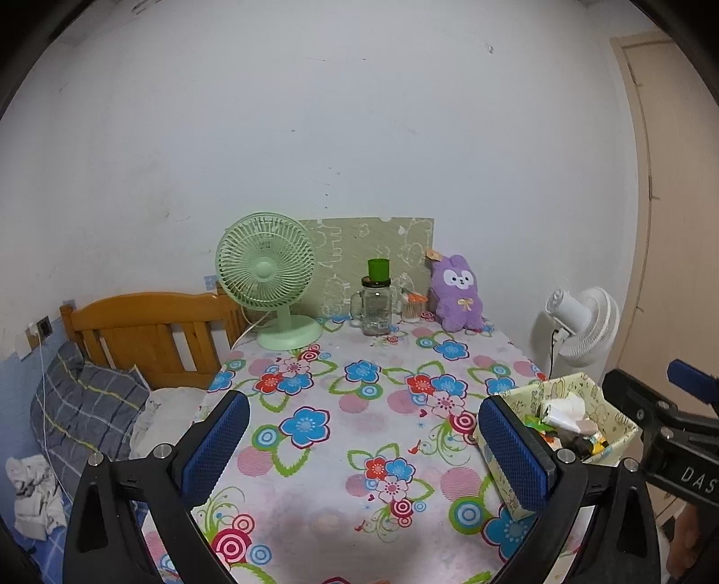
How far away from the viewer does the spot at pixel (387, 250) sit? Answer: around 77.9 centimetres
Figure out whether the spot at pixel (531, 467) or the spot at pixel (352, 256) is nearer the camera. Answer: the spot at pixel (531, 467)
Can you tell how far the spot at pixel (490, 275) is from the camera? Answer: around 83.2 centimetres
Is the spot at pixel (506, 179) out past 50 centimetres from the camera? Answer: yes
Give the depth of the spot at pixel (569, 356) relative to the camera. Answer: around 74.0 centimetres
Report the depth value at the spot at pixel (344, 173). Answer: around 68.1 centimetres
